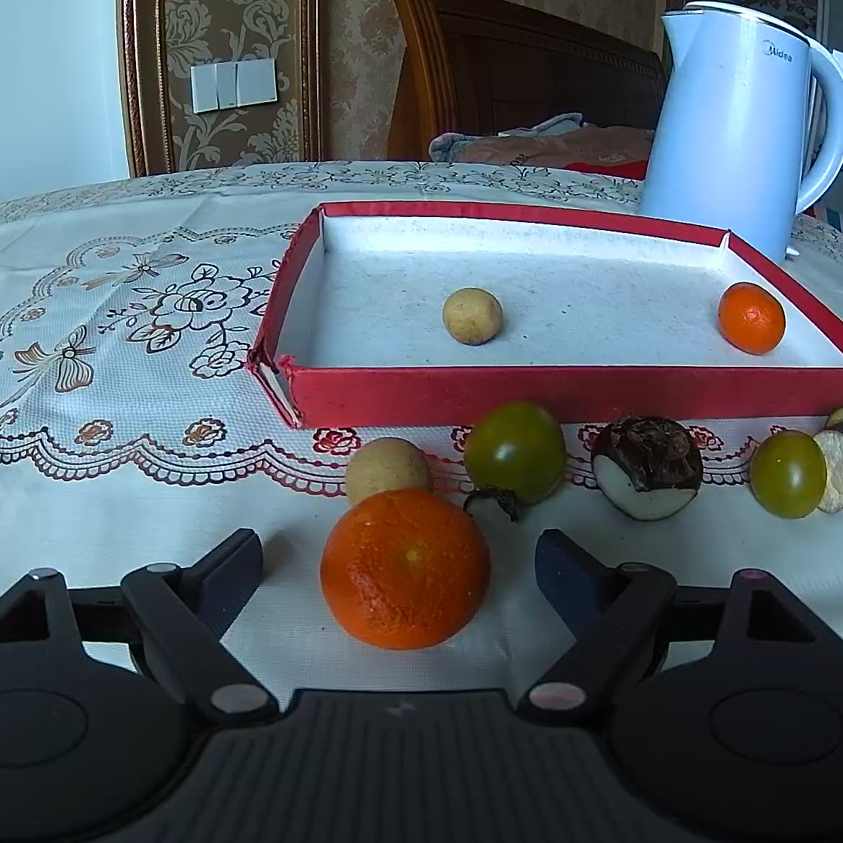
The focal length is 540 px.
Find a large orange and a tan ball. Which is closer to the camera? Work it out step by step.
Large orange: at (406, 569), depth ~ 12.1 cm
Tan ball: at (389, 471), depth ~ 16.0 cm
Depths: 12.1 < 16.0
Answer: large orange
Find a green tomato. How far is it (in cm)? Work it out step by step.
Position in the image: (514, 449)
Edge pixels: (470, 432), (565, 468)
Size in pixels = sqrt((565 - 470)**2 + (468 - 432)**2) = 102 px
Real size ~ 3.4 cm
Distance from the camera = focal length * real size / size in pixels = 540 * 3.4 / 102 = 18.0 cm
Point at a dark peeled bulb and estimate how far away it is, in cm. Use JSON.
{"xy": [648, 467], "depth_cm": 16.5}
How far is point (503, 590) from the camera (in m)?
0.153
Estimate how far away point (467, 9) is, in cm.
107.5
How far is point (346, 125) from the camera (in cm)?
109.1
